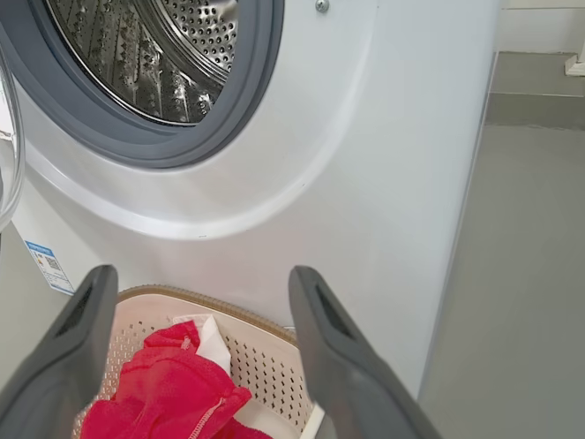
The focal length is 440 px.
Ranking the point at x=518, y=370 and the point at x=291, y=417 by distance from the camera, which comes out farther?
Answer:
the point at x=518, y=370
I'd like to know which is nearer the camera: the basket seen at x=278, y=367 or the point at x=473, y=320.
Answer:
the basket seen at x=278, y=367
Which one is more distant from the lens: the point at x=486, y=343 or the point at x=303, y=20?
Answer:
the point at x=486, y=343
